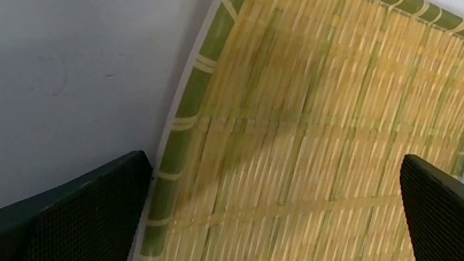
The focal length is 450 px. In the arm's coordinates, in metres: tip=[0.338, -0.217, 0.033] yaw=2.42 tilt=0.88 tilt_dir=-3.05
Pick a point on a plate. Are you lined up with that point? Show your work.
Plate: pixel (273, 173)
Where the gripper would land if lowered vertically: (238, 144)
Error right in the picture ~ 0.017 m
Error up in the picture ~ -0.017 m
Picture right, in the arm's axes = (cos(yaw), sin(yaw)) = (cos(2.42), sin(2.42)) = (-0.751, 0.661)
Picture up, in the arm's axes = (-sin(yaw), cos(yaw)) = (-0.661, -0.751)
Move = error right * picture right + error up * picture up = 0.017 * (-0.751, 0.661) + (-0.017) * (-0.661, -0.751) = (-0.002, 0.024) m
New position = tip + move = (0.338, -0.217) + (-0.002, 0.024) = (0.336, -0.193) m
Distance to move = sqrt((-0.002)**2 + 0.024**2) = 0.024 m
Lined up (within 0.02 m)? 0.024 >= 0.02, so no
